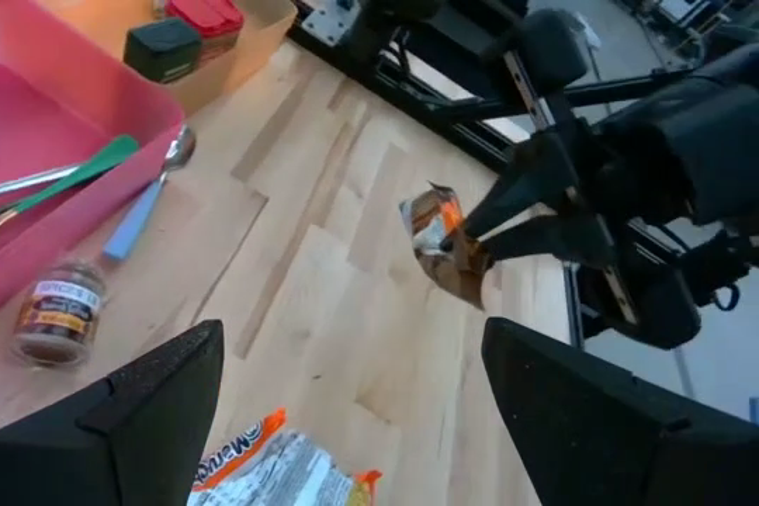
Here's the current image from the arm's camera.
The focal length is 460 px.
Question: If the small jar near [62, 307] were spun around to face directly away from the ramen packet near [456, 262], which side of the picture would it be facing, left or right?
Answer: left

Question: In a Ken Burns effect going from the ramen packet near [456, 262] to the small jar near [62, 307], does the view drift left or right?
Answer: left

